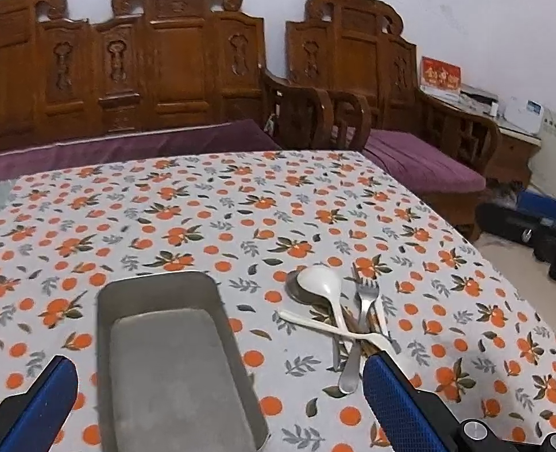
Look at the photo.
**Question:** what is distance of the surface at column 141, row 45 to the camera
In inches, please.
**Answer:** 46.5 in.

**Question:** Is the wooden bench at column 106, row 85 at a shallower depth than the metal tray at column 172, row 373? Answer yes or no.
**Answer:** No.

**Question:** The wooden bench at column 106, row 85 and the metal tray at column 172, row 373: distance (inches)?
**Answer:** 49.0 in.

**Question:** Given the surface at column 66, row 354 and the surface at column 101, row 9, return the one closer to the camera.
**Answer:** The surface at column 66, row 354.

